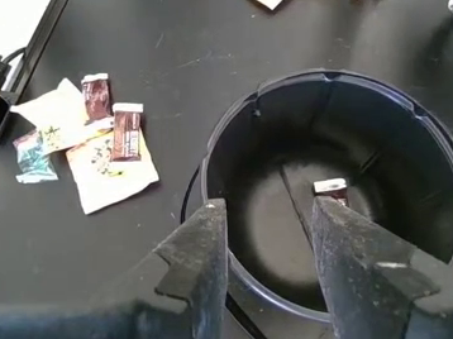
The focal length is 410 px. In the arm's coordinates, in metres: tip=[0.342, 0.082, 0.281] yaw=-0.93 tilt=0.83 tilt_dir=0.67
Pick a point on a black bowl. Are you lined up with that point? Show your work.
Black bowl: pixel (325, 124)
Spot straight below the gripper: (252, 296)
Error right in the image ~ 0.071 m
Error up in the image ~ 0.155 m
Image right, in the arm's axes = (cos(yaw), sin(yaw)) = (cos(-0.93), sin(-0.93)) = (0.598, -0.802)
Image up, in the arm's axes = (-sin(yaw), cos(yaw)) = (0.802, 0.598)
Move = error right * image right + error up * image up = 0.071 * (0.598, -0.802) + 0.155 * (0.802, 0.598) = (0.167, 0.036) m
Target = tip + move = (0.342, 0.082) + (0.167, 0.036) = (0.509, 0.118) m
Distance to move = sqrt(0.167**2 + 0.036**2) = 0.171 m
Lined up (within 0.02 m)? 0.171 >= 0.02, so no
